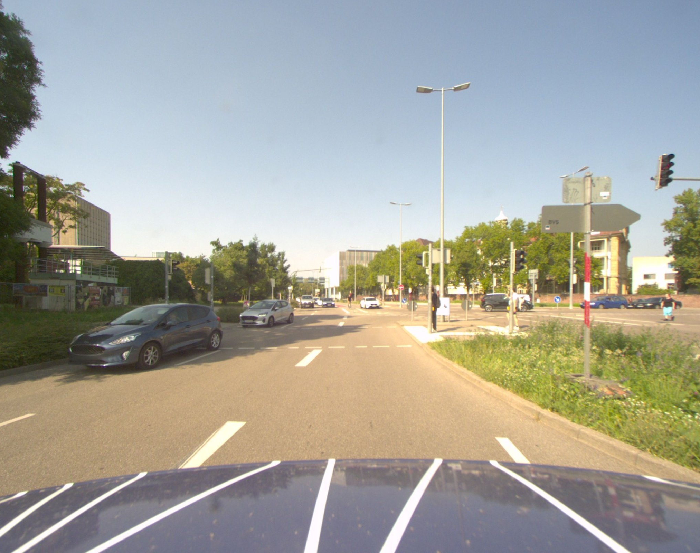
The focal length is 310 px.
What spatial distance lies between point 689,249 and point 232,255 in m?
84.7

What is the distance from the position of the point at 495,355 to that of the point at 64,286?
23.7 m

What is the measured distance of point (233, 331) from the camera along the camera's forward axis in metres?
15.5

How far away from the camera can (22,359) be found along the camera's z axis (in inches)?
253

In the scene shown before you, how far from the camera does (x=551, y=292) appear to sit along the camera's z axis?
76.4 metres

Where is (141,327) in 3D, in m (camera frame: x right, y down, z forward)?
(-4.91, 1.20, 7.04)

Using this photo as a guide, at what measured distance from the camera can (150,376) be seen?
6.55 m

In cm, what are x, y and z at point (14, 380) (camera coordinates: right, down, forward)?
(-719, 222, 616)

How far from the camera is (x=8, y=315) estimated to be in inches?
617

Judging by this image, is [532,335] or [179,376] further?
[532,335]

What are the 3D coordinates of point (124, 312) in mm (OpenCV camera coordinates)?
(-15401, 2454, 20377)

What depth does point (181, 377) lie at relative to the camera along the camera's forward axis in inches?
256

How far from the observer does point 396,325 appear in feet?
56.0

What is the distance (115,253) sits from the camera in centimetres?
5967

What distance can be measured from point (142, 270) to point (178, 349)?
127 feet

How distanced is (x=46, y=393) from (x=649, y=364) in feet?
35.1

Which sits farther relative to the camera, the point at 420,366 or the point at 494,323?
the point at 494,323

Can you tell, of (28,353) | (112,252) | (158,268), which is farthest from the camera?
(112,252)

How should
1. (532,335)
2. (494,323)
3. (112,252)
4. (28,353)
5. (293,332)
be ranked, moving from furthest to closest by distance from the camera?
(112,252), (494,323), (293,332), (532,335), (28,353)

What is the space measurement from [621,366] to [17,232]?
20.0 meters

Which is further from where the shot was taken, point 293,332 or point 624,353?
point 293,332

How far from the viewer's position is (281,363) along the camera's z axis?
7.81 meters

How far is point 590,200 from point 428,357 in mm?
5064
